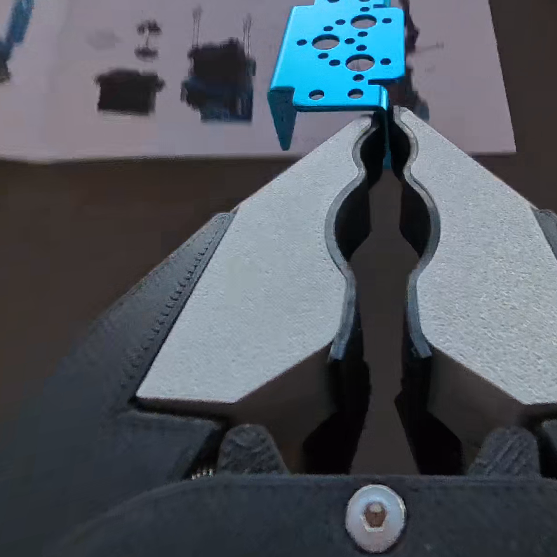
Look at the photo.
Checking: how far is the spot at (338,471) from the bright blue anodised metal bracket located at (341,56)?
About 5.7 inches.

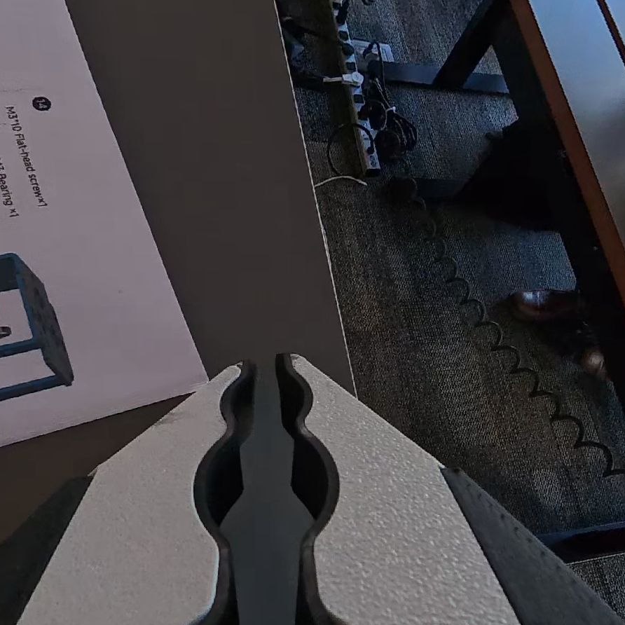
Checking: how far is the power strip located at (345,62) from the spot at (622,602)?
About 63.9 inches.

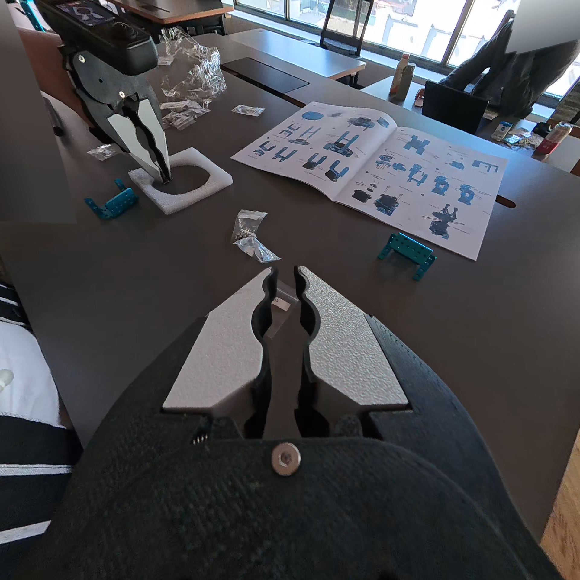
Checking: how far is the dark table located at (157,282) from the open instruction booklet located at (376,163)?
About 15.7 inches.

